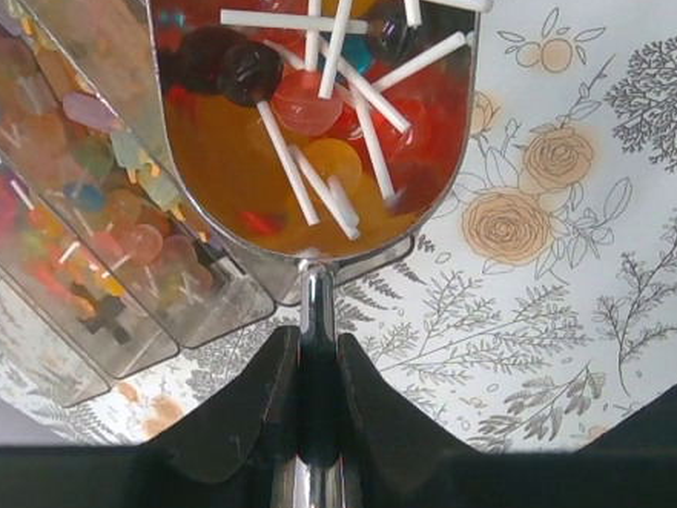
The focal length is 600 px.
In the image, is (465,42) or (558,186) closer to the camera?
(465,42)

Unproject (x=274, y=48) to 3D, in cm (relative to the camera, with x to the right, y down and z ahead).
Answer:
(-1.3, -4.1, 12.0)

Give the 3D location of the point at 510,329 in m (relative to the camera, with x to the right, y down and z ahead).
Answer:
(0.088, 0.039, 0.312)

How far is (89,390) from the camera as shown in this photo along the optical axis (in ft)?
1.664

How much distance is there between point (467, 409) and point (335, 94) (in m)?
0.278

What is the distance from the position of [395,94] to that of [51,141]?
26.7cm

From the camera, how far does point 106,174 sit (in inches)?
12.99

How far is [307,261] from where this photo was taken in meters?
0.126

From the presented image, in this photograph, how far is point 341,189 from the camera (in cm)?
12.6

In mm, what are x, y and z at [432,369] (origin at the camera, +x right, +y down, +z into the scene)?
(54, 67, 349)

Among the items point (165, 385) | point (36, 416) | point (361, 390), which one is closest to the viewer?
point (361, 390)

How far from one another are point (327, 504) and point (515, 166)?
0.184m

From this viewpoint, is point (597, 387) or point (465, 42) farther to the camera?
point (597, 387)

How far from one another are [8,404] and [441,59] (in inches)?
26.20

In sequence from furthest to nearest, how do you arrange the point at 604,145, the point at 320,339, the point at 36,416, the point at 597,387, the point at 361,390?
the point at 36,416
the point at 597,387
the point at 604,145
the point at 320,339
the point at 361,390

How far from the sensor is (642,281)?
27.1 cm

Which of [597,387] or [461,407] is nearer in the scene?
[597,387]

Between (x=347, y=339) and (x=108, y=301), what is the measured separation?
0.289 meters

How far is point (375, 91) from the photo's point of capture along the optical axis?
120mm

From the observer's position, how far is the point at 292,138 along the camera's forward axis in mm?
125

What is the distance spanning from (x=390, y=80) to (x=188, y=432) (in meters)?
0.076

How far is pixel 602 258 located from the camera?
0.271 meters

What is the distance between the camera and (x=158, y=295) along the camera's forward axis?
1.099ft
